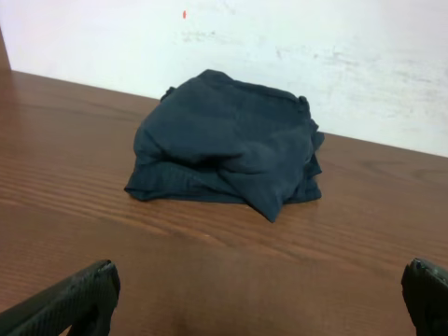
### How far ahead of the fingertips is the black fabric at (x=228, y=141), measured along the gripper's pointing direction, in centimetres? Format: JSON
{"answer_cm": 25.3}

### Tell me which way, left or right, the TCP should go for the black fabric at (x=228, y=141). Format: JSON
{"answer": "left"}

